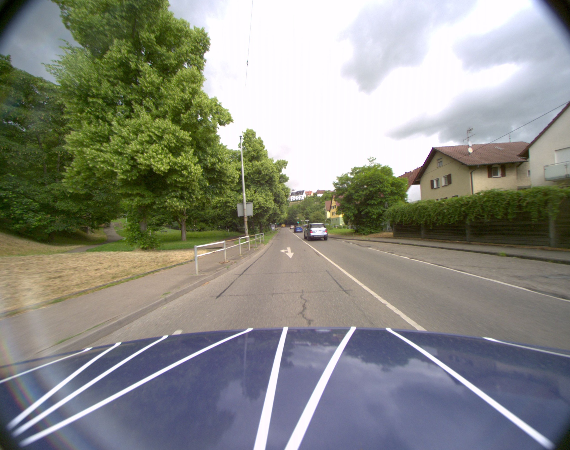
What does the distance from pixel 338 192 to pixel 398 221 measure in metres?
7.19

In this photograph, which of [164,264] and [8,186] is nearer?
[164,264]

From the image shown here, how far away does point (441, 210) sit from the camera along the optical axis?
11625 millimetres

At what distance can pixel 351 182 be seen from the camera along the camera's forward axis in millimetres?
20964

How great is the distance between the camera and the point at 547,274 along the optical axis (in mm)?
5569

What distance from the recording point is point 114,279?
615 cm

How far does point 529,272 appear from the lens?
576 centimetres

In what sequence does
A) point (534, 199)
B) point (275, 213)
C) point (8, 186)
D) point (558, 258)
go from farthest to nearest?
point (275, 213) → point (8, 186) → point (534, 199) → point (558, 258)

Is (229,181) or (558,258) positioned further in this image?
(229,181)

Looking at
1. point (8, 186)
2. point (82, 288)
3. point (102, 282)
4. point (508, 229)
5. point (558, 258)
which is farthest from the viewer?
point (8, 186)

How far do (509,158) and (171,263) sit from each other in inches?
1244

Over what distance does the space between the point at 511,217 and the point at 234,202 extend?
2264 cm

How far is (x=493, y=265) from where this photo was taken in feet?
22.2

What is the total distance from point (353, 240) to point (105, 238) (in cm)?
4556

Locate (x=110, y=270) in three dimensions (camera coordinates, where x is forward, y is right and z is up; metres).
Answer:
(7.12, -6.26, -1.55)

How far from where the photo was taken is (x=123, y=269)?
743cm

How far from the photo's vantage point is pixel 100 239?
35.0 meters

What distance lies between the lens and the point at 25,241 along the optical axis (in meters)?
19.0

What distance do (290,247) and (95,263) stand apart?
10.7m

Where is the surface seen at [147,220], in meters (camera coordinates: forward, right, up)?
(12.71, -8.80, 0.40)

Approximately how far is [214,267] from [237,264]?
94 cm

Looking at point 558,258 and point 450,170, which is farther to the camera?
point 450,170

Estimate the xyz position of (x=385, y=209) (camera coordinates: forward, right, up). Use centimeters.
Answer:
(1770, 879, 153)
